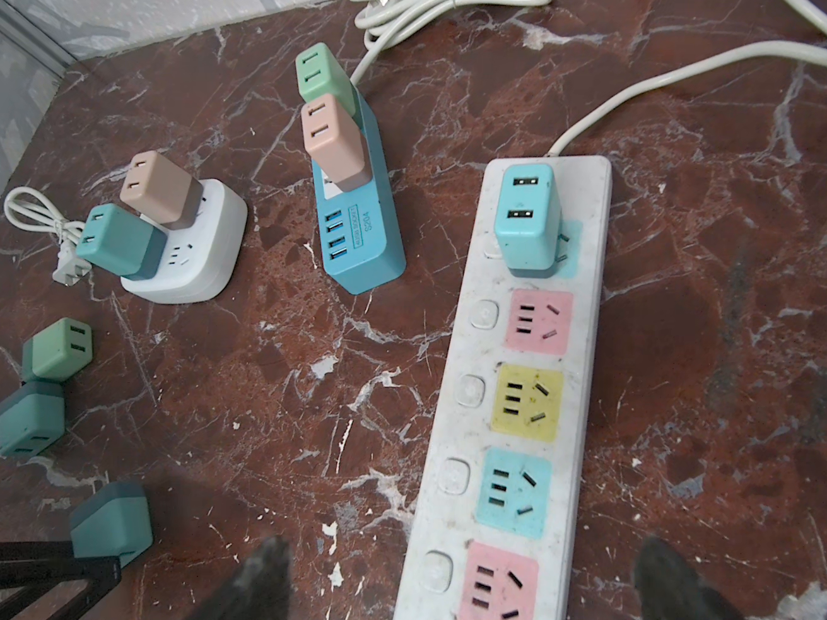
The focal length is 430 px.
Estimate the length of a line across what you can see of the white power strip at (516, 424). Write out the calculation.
Real size ≈ 7.9 cm
Edges: (435, 416), (585, 432)
Apparent size = √((585 - 435)² + (432 - 416)²) = 151 px
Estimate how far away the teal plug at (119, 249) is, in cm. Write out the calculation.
Real size ≈ 4.4 cm
Edges: (110, 271), (134, 215)
Apparent size = √((134 - 110)² + (271 - 215)²) = 61 px
Depth = focal length · real size / apparent size = 430 · 4.4 / 61 = 31.0 cm
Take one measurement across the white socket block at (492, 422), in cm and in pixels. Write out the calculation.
Real size ≈ 7.9 cm
Edges: (435, 416), (584, 432)
Apparent size = √((584 - 435)² + (432 - 416)²) = 150 px
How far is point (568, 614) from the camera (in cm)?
21.3
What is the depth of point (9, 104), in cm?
61.1
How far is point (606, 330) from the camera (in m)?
0.25
